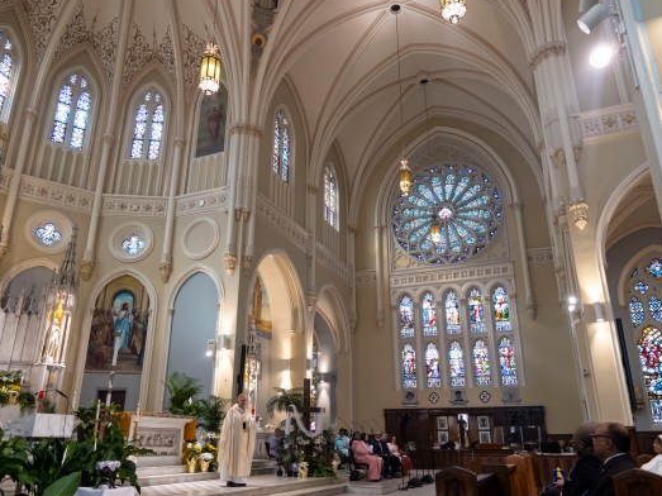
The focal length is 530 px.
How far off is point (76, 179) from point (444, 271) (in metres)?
14.3

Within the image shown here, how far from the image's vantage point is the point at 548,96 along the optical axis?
41.2ft

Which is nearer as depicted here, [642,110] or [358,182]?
[642,110]

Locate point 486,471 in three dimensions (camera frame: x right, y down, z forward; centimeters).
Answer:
(154, 222, 533)

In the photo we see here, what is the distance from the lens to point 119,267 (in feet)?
50.2

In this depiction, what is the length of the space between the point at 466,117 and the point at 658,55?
1963 cm

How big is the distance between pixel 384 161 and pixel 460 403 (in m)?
11.0

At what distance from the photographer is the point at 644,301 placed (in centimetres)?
1861

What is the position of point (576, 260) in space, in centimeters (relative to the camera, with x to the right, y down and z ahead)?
(509, 25, 1112)

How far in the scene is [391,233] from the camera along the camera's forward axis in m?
23.9

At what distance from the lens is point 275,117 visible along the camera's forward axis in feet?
60.3

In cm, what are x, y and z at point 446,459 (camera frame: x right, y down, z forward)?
(396, 730, 1846)

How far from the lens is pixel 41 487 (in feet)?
15.0

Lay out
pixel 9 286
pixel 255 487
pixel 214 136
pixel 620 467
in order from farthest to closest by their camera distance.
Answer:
pixel 214 136
pixel 9 286
pixel 255 487
pixel 620 467

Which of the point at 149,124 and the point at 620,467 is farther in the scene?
the point at 149,124

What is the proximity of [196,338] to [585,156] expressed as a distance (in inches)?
424

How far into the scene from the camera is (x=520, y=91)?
17.6 metres

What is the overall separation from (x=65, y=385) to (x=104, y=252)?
12.5 ft

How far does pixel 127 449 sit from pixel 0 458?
3.87 feet

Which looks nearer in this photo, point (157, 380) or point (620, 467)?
point (620, 467)

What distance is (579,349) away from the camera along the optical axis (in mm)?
11875

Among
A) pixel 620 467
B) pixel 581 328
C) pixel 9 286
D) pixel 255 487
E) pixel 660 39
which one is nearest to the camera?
pixel 620 467

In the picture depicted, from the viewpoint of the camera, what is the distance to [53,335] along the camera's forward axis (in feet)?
42.8
